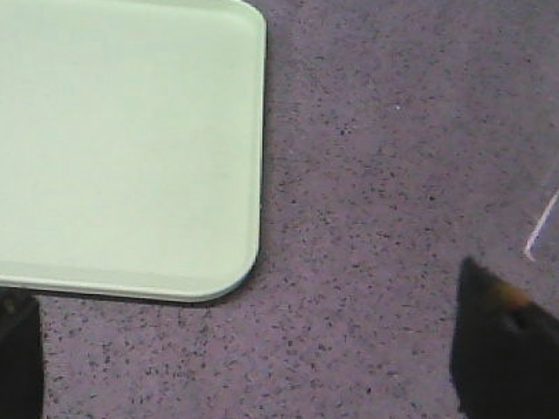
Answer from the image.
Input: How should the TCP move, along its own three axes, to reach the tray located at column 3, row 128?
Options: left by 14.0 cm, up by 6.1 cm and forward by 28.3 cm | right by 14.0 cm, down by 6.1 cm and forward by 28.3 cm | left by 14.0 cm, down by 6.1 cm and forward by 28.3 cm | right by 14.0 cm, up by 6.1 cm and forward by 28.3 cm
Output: left by 14.0 cm, down by 6.1 cm and forward by 28.3 cm
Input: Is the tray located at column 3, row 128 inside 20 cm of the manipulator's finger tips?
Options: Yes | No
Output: No
